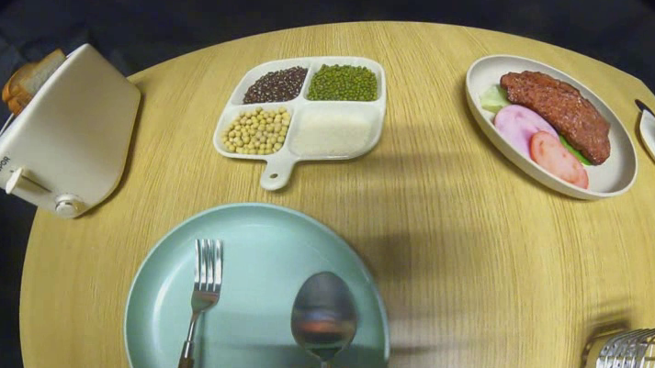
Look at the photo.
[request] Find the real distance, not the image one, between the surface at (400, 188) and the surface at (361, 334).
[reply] ~13.6 cm
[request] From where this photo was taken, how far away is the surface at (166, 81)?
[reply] ~42.1 cm
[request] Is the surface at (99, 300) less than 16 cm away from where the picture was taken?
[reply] no
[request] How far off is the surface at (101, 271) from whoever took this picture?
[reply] ~24.9 cm
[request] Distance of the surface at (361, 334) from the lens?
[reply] ~17.3 cm
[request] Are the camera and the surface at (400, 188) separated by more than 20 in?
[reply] no
